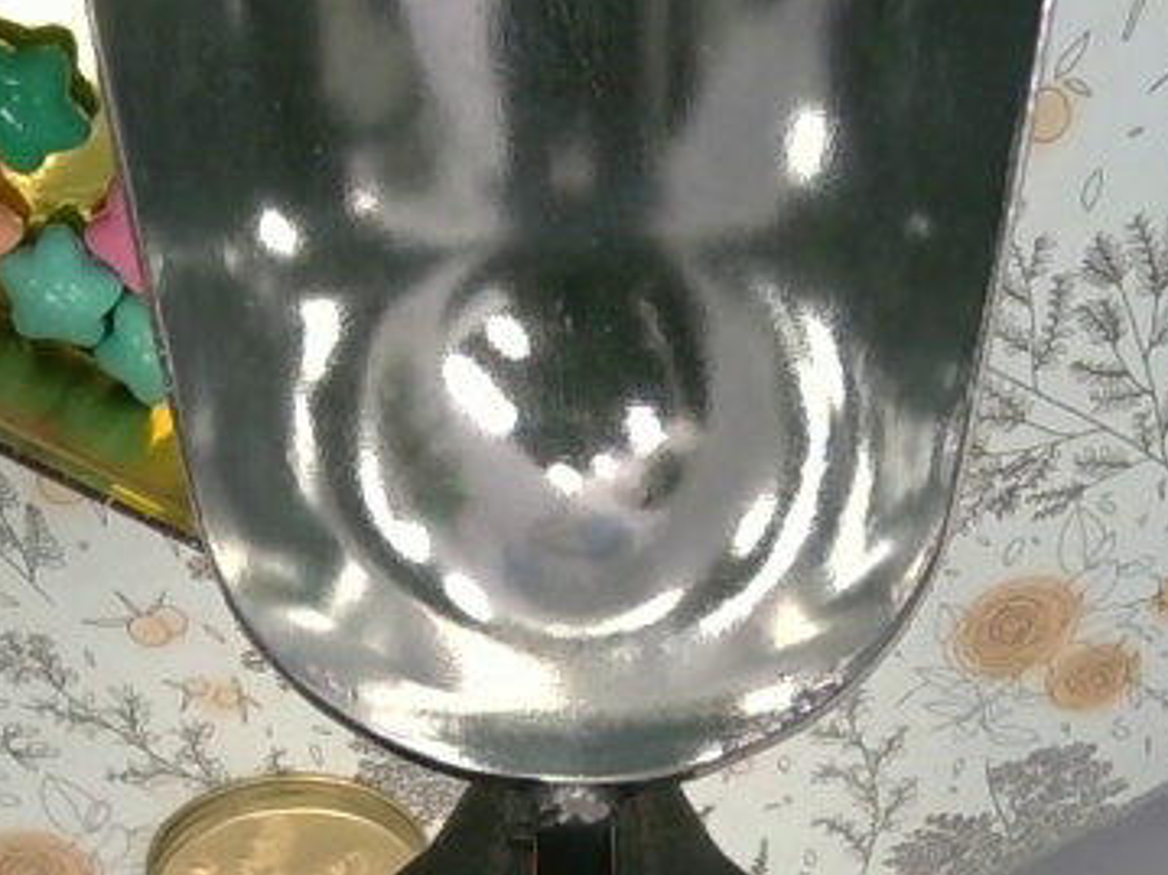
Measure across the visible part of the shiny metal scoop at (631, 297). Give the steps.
Real span ≈ 6.0 cm
Opposite edges: (154, 297), (987, 297)
Apparent span = 987 − 154 = 833 px
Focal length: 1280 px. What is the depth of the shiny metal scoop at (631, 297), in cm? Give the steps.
Distance from the camera = focal length × real span / apparent span = 1280 × 6.0 / 833 = 9.2 cm
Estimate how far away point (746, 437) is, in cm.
9.9
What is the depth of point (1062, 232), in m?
0.300
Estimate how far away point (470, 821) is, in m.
0.115
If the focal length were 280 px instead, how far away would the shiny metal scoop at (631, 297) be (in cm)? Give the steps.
Distance from the camera = focal length × real span / apparent span = 280 × 6.0 / 833 = 2.0 cm
